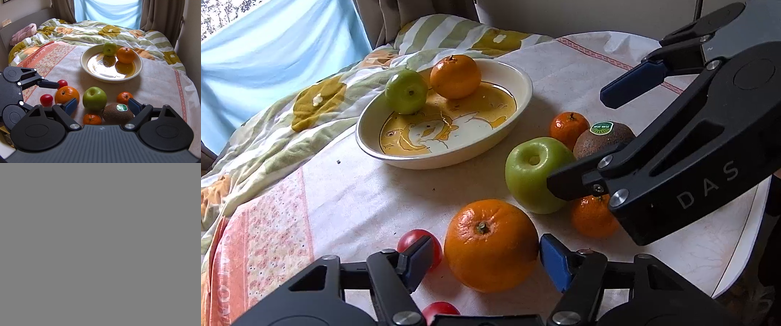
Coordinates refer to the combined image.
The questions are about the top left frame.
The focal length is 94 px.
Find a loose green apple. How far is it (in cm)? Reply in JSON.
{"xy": [95, 98], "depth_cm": 17.6}
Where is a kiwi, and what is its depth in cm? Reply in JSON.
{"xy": [118, 112], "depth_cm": 15.9}
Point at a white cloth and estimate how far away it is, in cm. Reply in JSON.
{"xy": [157, 90], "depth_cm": 24.1}
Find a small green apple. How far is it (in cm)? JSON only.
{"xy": [109, 48], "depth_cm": 31.1}
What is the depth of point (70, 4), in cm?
115.6
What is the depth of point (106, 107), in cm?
17.7
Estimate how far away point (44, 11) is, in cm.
104.7
